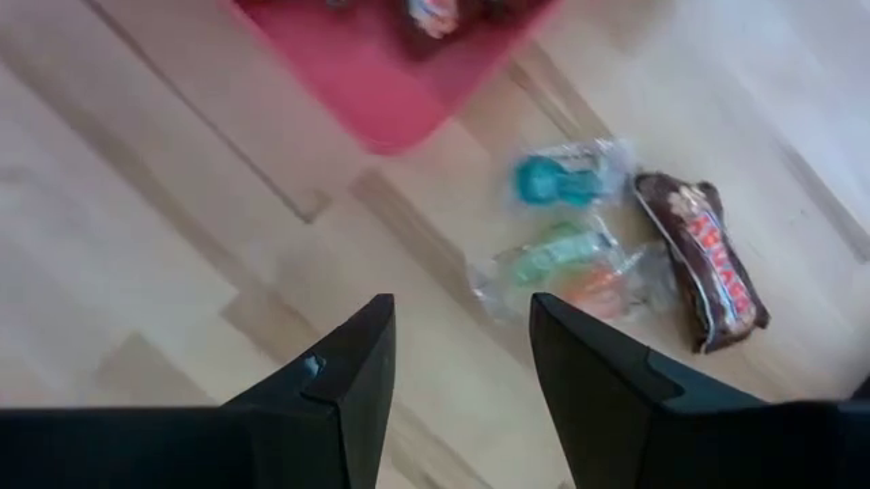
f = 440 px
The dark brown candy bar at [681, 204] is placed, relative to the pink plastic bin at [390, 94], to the right in this shot.
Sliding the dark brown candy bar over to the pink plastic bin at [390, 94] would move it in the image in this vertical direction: up.
